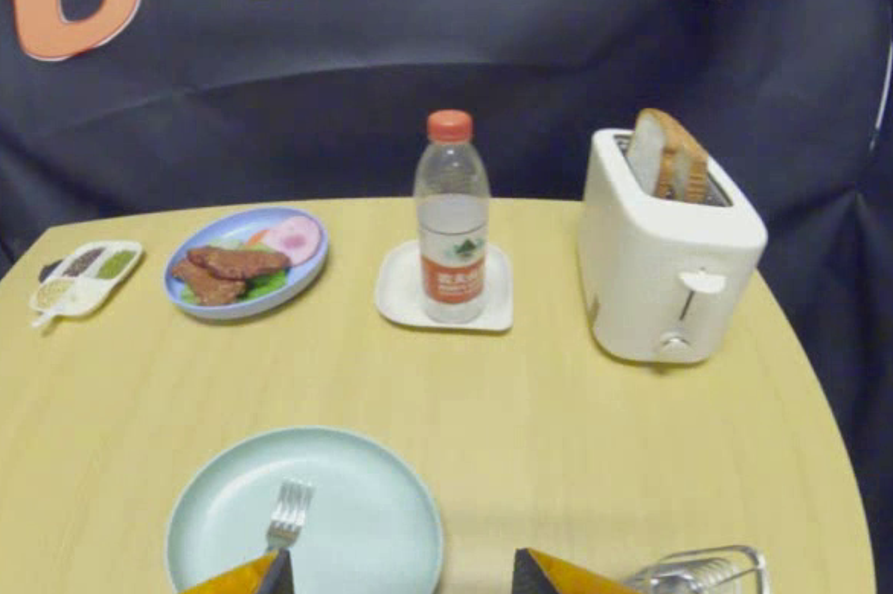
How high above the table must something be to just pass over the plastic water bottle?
~23.1 cm.
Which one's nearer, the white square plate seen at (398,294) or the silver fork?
The silver fork.
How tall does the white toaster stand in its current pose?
~17.5 cm.
